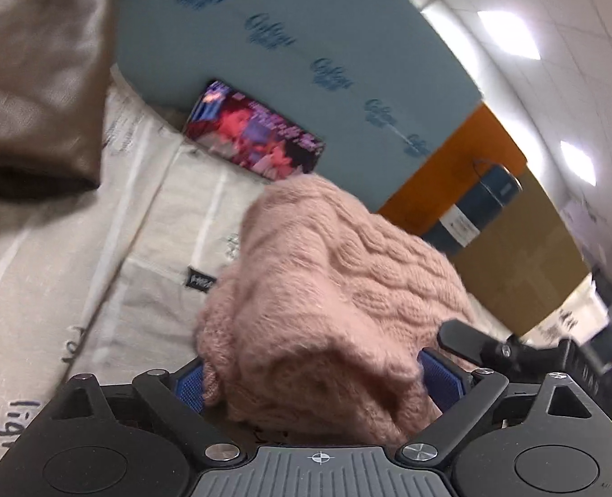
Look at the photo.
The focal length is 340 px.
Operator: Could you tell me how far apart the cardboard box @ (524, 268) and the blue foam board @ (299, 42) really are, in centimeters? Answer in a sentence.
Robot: The vector from the cardboard box @ (524, 268) to the blue foam board @ (299, 42) has a length of 66.0 cm.
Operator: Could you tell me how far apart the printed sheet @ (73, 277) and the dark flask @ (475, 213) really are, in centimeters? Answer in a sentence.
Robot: The vector from the printed sheet @ (73, 277) to the dark flask @ (475, 213) has a length of 53.0 cm.
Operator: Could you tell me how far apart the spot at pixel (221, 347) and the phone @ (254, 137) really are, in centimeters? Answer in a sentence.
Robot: The vector from the spot at pixel (221, 347) to the phone @ (254, 137) has a length of 27.3 cm.
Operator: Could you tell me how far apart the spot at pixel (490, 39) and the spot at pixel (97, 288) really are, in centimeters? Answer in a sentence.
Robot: The vector from the spot at pixel (490, 39) to the spot at pixel (97, 288) has a length of 445.6 cm.
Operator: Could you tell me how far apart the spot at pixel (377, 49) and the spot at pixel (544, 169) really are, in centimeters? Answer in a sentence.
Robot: The vector from the spot at pixel (377, 49) to the spot at pixel (544, 169) has a length of 572.8 cm.
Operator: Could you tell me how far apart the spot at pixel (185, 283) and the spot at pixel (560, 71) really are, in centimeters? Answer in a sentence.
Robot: The vector from the spot at pixel (185, 283) to the spot at pixel (560, 71) has a length of 384.7 cm.
